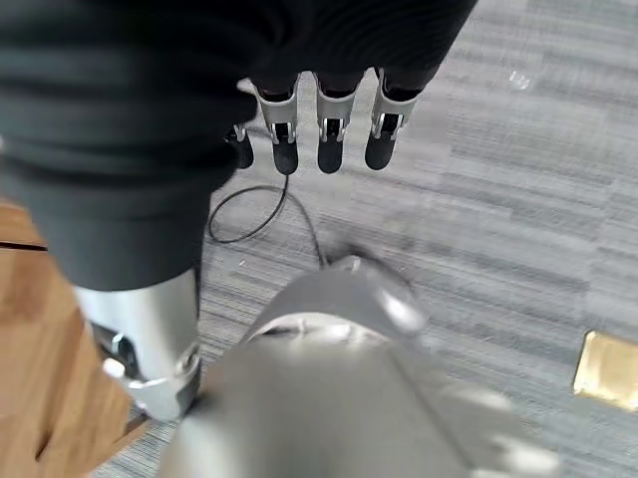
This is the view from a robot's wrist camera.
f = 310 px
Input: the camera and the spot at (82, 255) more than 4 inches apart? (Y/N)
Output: N.
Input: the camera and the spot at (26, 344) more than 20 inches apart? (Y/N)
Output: N.
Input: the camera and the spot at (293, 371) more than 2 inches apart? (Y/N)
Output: Y.
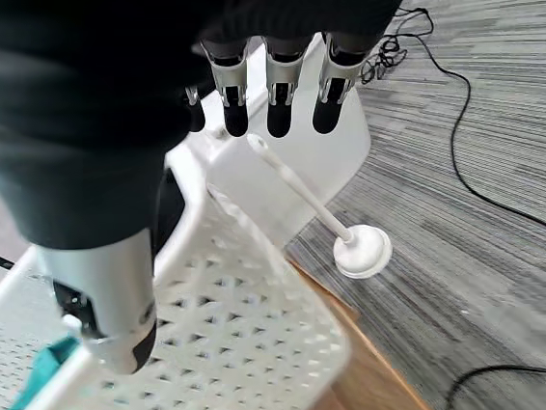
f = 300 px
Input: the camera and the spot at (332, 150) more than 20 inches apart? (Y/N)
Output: Y.
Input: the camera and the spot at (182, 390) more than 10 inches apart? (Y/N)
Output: N.
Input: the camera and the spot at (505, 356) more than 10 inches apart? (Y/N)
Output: Y.
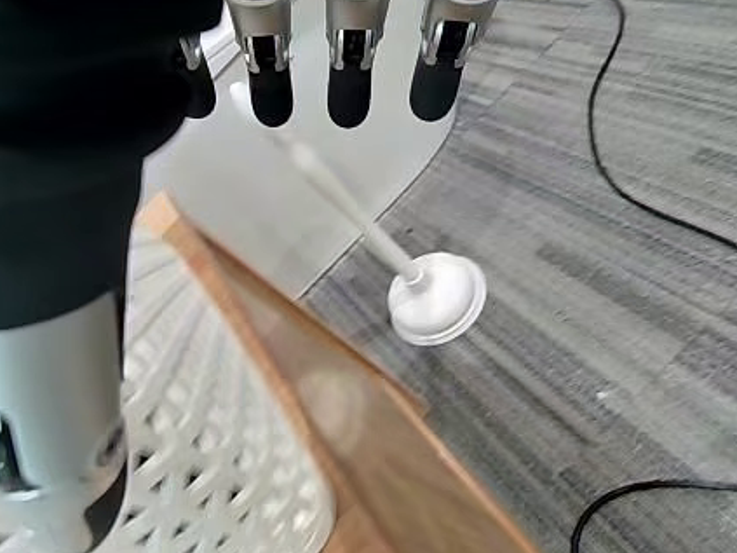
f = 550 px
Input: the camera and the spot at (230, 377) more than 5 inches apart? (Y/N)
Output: Y.
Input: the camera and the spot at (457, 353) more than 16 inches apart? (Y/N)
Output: Y.
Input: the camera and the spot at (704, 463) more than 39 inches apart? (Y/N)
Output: N.
